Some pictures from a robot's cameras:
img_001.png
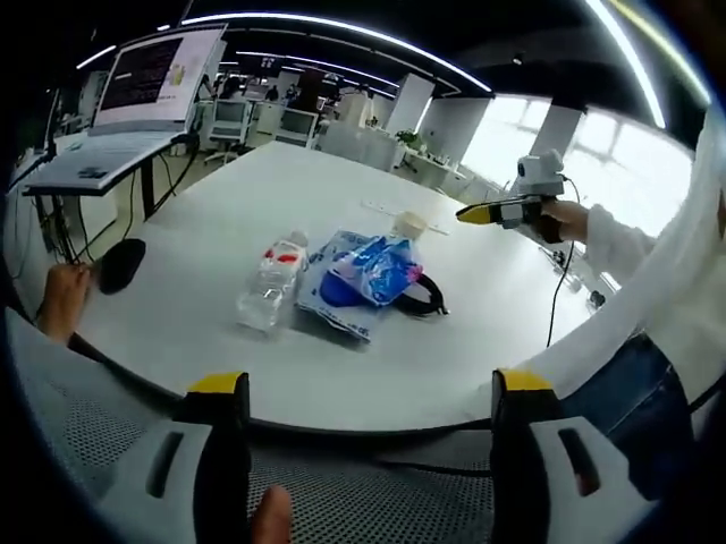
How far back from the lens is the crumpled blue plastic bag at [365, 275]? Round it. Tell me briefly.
Somewhere near 33 cm.
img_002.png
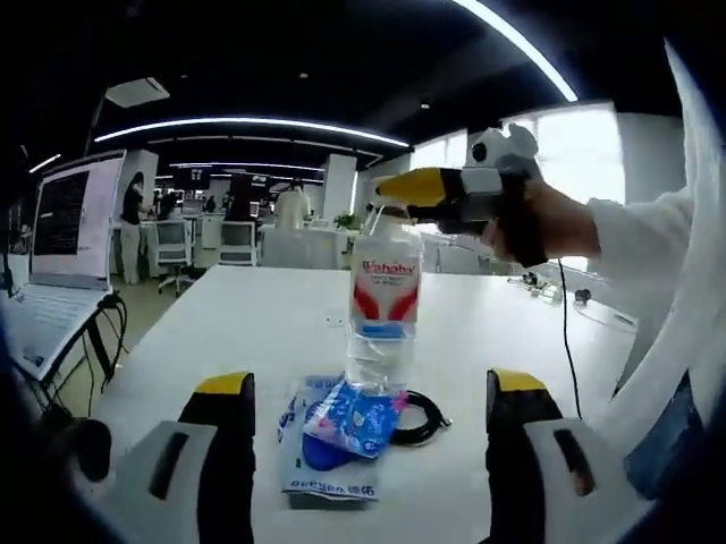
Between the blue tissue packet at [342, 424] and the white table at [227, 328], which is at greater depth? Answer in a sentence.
The farther one is the white table.
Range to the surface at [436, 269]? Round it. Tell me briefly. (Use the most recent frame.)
Roughly 176 cm from the viewpoint.
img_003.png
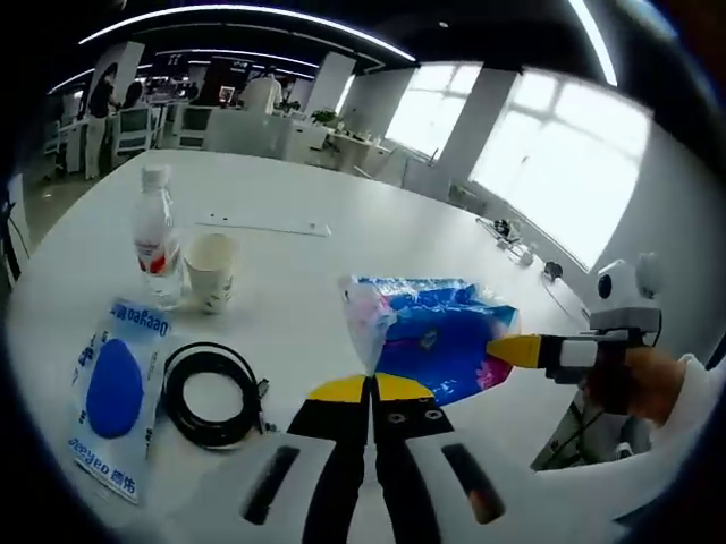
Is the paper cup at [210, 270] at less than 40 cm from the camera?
yes
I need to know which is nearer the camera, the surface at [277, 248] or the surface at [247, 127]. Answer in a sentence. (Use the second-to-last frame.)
The surface at [277, 248] sits closer.
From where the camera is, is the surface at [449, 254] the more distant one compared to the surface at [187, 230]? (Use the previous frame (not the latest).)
no
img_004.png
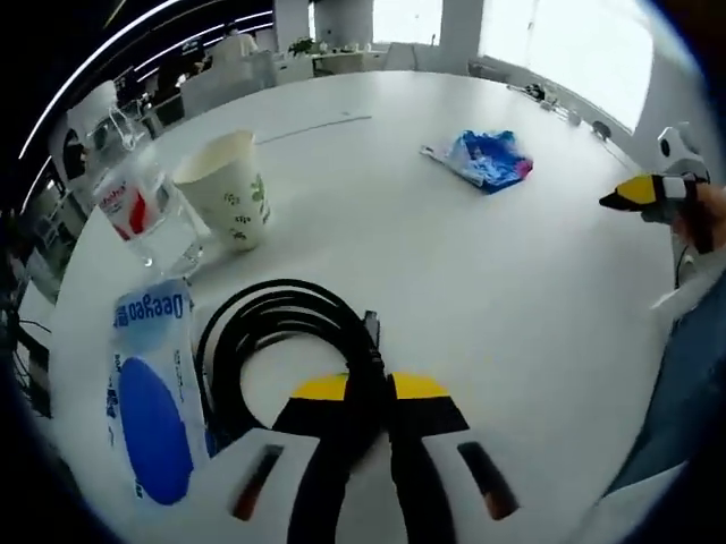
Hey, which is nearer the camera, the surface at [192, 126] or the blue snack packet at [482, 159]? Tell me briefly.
Closer: the blue snack packet at [482, 159]
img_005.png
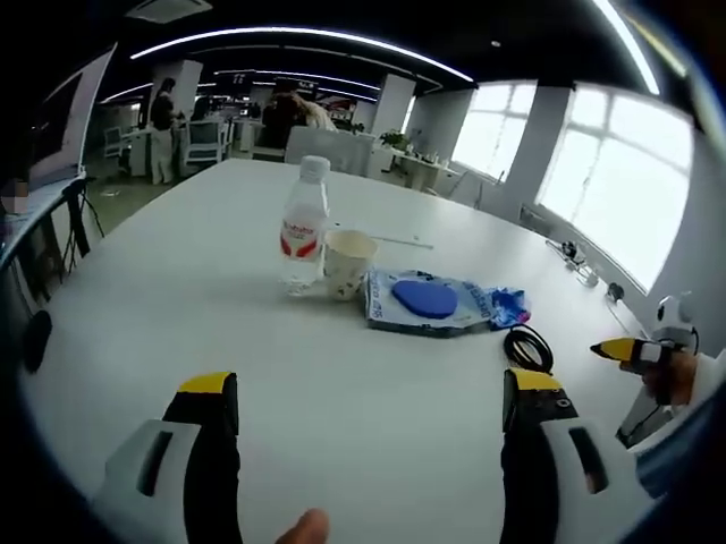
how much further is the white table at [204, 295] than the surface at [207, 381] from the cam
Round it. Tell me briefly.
By about 18 cm.
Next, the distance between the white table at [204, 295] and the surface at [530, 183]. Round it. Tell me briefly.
Looks like 318 cm.
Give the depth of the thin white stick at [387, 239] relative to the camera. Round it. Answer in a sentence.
That's 53 cm.
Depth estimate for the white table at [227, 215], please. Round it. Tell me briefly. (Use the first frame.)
Close to 40 cm.
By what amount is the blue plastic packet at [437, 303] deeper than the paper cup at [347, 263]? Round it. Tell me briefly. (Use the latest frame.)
Around 7 cm deeper.
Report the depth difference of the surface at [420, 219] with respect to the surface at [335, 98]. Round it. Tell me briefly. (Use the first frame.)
Estimated -227 cm.
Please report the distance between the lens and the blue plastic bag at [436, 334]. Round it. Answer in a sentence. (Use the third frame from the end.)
It's roughly 16 cm from the lens.
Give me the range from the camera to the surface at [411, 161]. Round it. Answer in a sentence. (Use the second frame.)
I'd say 474 cm.
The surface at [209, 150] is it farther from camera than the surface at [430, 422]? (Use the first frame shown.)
yes
